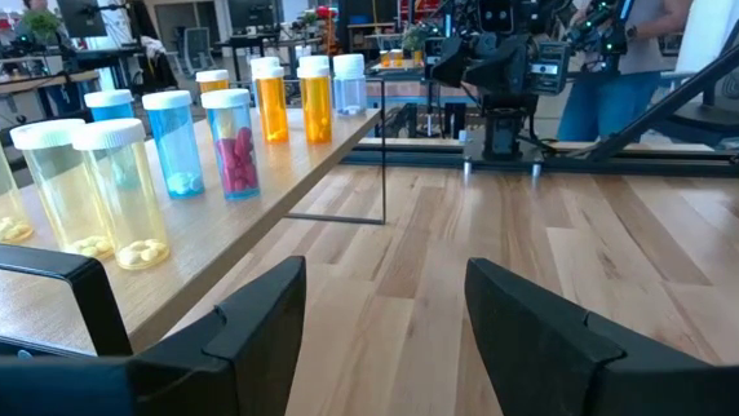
Q: I need to know if point 38,38 is closer than 80 in to the camera.
A: no
Q: How distant is point 331,150 from point 610,310 (inches)? Number only.
A: 11.0
Q: Quick check: how far is point 7,44 from point 583,228 (inches)? Number only.
A: 161.5
Q: what depth is point 312,384 at
[inches] Number only.
A: 12.1
Q: Point 610,310 is less than 9.6 in from camera, true?
A: no
Q: Give me the depth of point 191,304. [inches] Number only.
A: 6.7
Q: How far away from the viewer does point 7,44 sit (inches)? Number only.
A: 119.0
